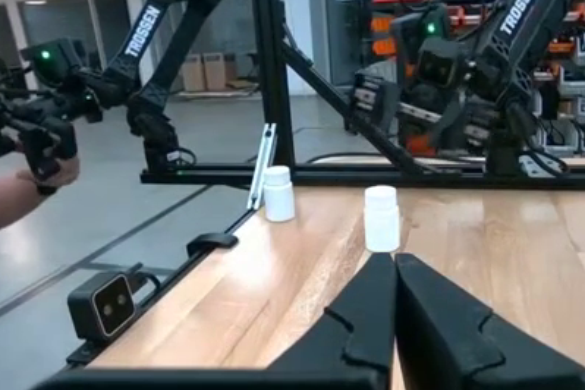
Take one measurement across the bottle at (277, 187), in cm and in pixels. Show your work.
Physical size ≈ 7.3 cm
Opposite edges: (275, 166), (281, 220)
Size in pixels = √((281 − 275)² + (220 − 166)²) = 54 px
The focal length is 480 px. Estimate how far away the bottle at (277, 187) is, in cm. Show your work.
Distance from the camera = focal length × physical size / size in pixels = 480 × 7.3 / 54 = 64.9 cm
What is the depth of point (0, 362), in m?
1.664
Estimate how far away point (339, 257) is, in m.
0.537
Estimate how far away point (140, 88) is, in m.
0.782
